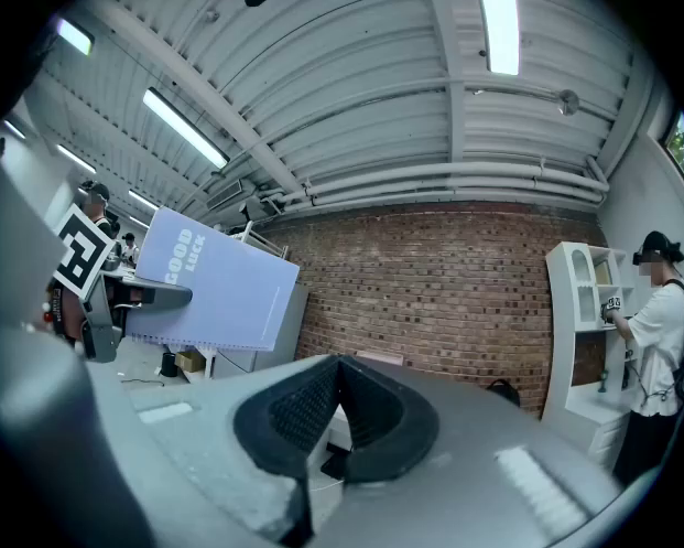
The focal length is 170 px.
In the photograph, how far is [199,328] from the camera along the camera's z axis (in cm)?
20.6

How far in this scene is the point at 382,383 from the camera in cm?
7.1

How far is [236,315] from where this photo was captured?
0.247 meters

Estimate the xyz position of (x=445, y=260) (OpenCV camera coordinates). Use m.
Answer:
(0.913, -0.117, 1.334)

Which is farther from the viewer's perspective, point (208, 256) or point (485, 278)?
point (485, 278)

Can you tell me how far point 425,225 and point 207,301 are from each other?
68.47 inches

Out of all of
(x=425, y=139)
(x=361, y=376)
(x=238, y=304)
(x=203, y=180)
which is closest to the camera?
(x=361, y=376)

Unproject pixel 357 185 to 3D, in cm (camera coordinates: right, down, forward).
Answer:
(16.9, -95.3, 167.2)

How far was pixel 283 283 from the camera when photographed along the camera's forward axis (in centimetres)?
30.0

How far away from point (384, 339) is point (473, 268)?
968 millimetres

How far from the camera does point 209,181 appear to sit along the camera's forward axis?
212.5cm

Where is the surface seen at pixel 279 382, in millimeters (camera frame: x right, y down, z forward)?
(-28, 49, 65)

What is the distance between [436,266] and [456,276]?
7.47 inches

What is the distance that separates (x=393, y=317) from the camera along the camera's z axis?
1.365m

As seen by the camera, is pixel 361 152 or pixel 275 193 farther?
pixel 275 193

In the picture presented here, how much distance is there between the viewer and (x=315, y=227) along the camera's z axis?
6.876ft

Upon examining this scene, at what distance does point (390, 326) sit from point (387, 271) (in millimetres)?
500

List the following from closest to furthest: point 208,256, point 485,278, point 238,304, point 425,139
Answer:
point 208,256 < point 238,304 < point 485,278 < point 425,139

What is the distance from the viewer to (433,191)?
55.42 inches

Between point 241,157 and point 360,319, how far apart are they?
2423 mm

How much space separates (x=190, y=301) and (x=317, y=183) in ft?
7.284

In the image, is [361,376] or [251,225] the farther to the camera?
[251,225]

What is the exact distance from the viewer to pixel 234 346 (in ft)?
0.808
